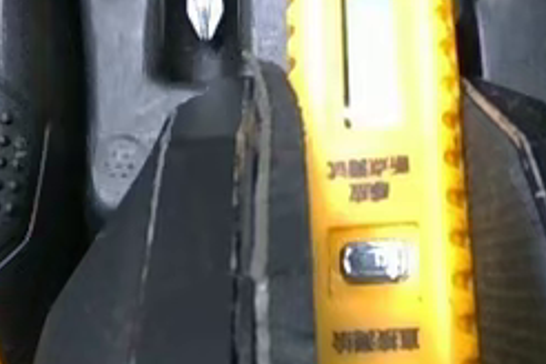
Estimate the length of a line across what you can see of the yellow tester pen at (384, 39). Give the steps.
Actual size ~ 1.8 cm
Edges: (288, 46), (454, 35)
Size in pixels = sqrt((454 - 288)**2 + (46 - 35)**2) = 166 px
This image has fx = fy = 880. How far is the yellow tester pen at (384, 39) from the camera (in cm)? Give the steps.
Depth = focal length * actual size / size in pixels = 880 * 1.8 / 166 = 9.5 cm
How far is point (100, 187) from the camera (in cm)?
10.0
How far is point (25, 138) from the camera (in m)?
0.095
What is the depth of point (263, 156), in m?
0.081
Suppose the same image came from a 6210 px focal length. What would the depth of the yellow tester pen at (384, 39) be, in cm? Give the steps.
Depth = focal length * actual size / size in pixels = 6210 * 1.8 / 166 = 67.3 cm
